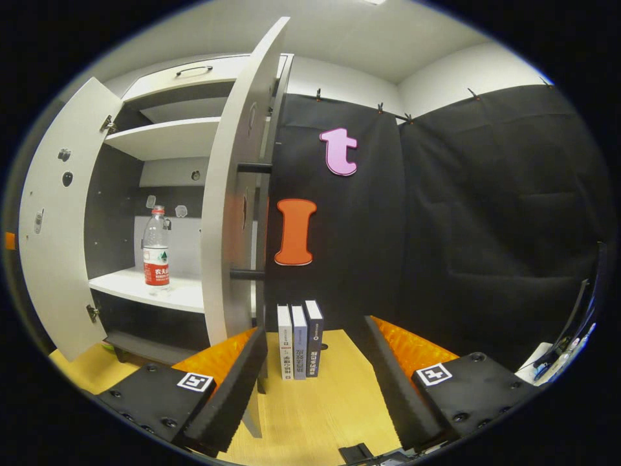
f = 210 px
The vector from the surface at x=363, y=290 to the surface at x=272, y=251 has a length of 451 mm.
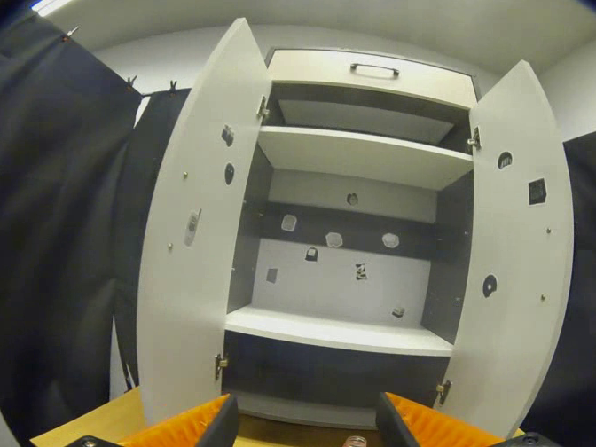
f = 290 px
The vector from the surface at x=372, y=348 to the surface at x=506, y=143 has a length of 485 mm.
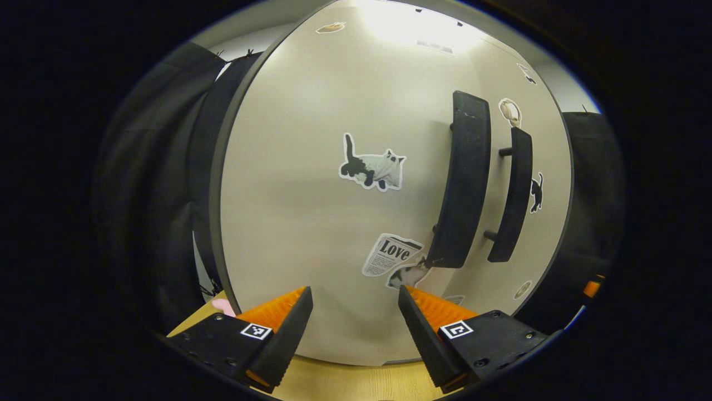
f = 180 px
The vector from the surface at x=379, y=189 to the surface at x=315, y=185 has a length of 52 mm.
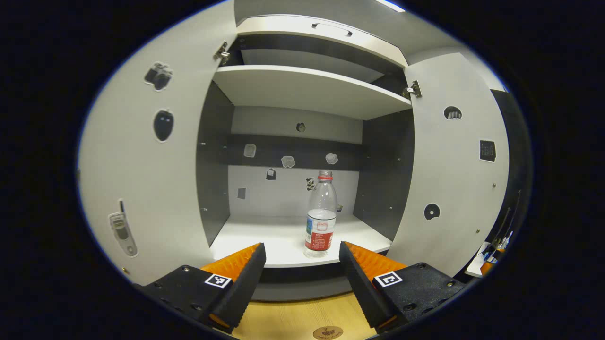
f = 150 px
The vector from the surface at x=324, y=266 to the surface at x=289, y=274 has a length of 135 mm.
